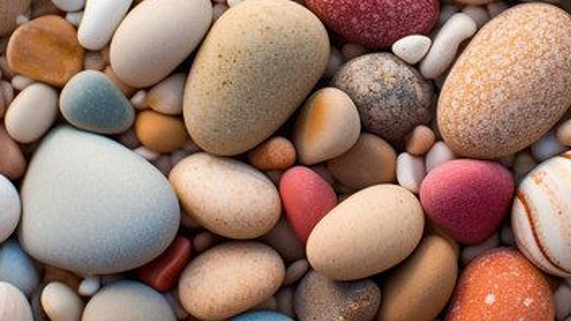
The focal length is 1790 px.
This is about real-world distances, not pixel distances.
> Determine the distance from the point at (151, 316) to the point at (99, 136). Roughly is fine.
4 cm.
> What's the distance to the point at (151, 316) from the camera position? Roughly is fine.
41 cm.
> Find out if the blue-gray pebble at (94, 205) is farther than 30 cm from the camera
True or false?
True.
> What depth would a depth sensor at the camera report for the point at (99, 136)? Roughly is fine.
42 cm.
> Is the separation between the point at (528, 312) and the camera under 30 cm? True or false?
False.
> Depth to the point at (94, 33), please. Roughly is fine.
42 cm.
